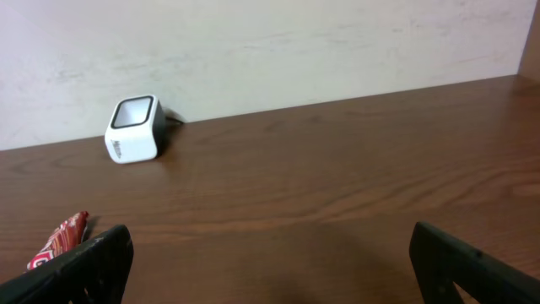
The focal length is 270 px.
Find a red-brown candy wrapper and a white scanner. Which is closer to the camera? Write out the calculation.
Red-brown candy wrapper: pixel (60, 241), depth: about 31.8 cm
White scanner: pixel (133, 128), depth: about 47.5 cm
Compare the depths: 31.8 < 47.5
Closer: red-brown candy wrapper
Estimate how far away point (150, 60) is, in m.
0.549
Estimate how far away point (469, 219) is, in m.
0.282
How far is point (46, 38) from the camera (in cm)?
52.6
